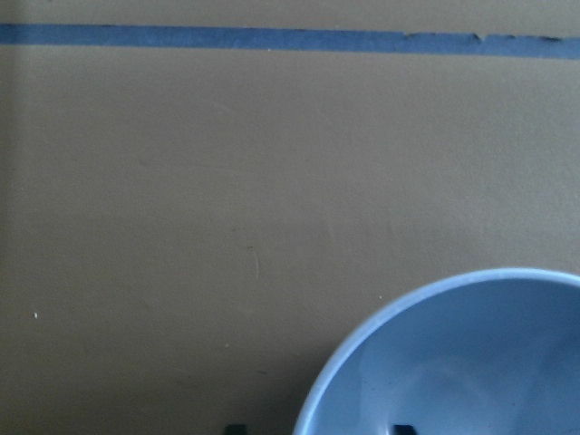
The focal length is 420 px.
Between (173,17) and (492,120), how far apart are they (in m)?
0.148

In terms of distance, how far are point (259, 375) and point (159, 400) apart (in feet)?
0.145

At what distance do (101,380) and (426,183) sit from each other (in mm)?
163

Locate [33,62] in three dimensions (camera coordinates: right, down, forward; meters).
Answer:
(-0.116, -0.071, 0.189)

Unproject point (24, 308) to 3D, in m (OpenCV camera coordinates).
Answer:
(-0.115, 0.039, 0.183)

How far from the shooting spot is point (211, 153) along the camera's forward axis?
0.185 m

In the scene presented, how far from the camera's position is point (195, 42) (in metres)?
0.188

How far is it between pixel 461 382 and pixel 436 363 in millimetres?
13

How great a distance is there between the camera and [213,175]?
0.605 ft

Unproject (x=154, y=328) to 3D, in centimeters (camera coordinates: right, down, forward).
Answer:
(-5.8, 4.7, 18.1)

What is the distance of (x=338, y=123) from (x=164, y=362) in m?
0.127

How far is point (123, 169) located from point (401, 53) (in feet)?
0.435

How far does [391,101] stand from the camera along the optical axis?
0.605 feet

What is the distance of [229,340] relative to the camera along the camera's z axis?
0.180 metres

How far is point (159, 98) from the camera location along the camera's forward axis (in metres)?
0.187

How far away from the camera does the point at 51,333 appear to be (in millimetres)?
182

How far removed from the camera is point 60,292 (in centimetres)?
18.3

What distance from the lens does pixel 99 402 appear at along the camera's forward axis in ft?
0.589
